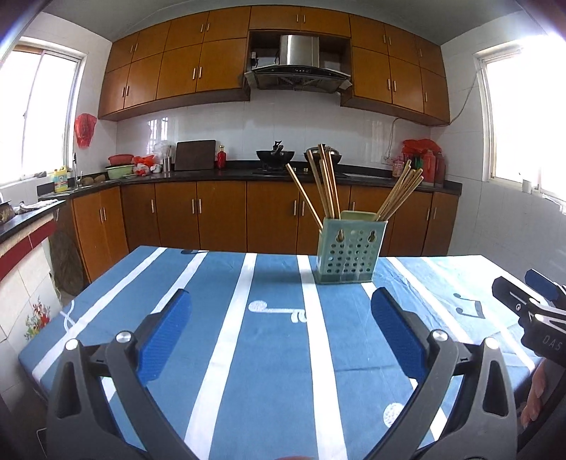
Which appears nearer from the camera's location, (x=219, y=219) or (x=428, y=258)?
(x=428, y=258)

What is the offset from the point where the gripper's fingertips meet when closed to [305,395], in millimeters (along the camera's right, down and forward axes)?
(27, 151, 63)

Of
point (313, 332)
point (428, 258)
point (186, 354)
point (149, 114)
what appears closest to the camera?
point (186, 354)

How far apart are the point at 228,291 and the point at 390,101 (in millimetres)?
1936

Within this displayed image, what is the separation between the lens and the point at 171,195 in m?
1.483

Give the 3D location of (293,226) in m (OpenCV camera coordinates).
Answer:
(0.077, -0.035, 1.581)

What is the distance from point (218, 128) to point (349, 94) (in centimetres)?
125.1

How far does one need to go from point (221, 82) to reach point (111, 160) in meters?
1.307

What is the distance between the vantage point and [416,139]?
6.199ft

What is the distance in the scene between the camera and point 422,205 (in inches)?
60.52

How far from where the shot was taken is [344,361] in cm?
24.2

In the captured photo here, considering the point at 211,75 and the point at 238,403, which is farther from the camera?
the point at 211,75

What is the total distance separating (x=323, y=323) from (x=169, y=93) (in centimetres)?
200.4

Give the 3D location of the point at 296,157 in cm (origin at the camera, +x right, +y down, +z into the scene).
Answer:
(13.7, -68.9, 196.1)

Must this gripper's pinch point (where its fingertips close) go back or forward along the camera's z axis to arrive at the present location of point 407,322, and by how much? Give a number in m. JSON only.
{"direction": "back", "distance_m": 0.057}

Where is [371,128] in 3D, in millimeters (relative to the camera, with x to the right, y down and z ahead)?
(893, -1028, 1874)

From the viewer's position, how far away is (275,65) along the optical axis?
4.221 ft

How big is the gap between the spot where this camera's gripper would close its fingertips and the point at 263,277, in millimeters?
327

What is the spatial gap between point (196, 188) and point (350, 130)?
151.0cm

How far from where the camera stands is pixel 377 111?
1.787m

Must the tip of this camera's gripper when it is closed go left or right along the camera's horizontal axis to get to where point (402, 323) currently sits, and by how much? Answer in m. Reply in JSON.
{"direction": "right", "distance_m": 0.051}

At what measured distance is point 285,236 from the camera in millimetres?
1608

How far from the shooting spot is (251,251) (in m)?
1.638

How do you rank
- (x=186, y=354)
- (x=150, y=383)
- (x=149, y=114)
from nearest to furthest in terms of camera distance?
(x=150, y=383)
(x=186, y=354)
(x=149, y=114)

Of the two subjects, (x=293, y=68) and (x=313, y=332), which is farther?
(x=293, y=68)

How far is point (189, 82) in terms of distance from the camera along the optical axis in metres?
1.385

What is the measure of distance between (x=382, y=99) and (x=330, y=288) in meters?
1.786
